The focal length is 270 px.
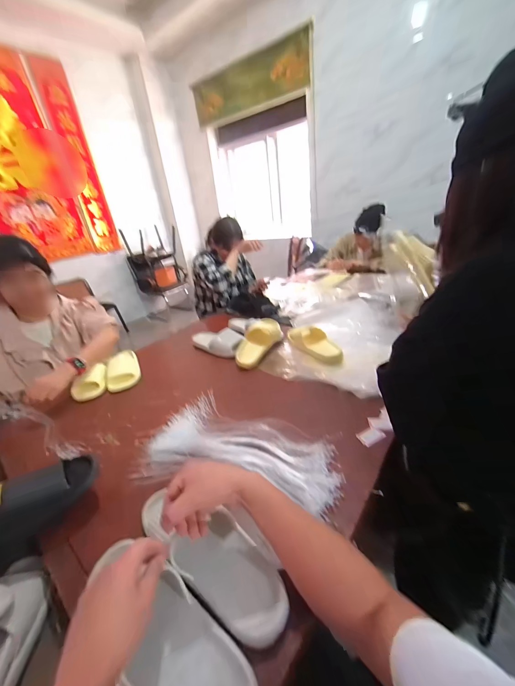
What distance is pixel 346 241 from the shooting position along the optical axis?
2.026 metres

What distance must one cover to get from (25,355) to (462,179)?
1343 millimetres

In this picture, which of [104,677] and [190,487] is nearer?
[104,677]

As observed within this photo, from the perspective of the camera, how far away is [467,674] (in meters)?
0.251

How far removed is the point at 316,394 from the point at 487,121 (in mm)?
609

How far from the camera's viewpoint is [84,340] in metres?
1.036

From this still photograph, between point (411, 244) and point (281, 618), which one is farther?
point (411, 244)

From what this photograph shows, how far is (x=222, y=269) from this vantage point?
142.6 cm

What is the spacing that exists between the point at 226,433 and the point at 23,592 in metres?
0.411

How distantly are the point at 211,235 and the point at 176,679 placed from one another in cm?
161.8

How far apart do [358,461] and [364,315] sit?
2.457ft

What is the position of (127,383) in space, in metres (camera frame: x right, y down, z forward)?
(-0.429, 0.135, 0.899)

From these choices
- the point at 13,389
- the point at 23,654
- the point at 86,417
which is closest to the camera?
the point at 23,654

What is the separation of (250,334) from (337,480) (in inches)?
23.89

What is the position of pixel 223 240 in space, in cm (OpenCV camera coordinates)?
(-19.1, -57.7, 152.4)

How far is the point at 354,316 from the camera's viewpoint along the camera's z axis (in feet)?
3.869

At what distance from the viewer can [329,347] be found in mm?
908

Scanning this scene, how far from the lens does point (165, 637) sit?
0.336 m

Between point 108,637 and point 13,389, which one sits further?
point 13,389

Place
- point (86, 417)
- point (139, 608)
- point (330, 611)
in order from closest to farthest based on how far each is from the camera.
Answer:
1. point (139, 608)
2. point (330, 611)
3. point (86, 417)

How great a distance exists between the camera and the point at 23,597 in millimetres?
425

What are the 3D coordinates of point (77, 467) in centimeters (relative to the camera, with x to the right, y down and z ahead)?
(-35.5, 24.5, 53.7)

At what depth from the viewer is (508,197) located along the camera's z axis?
13.65 inches
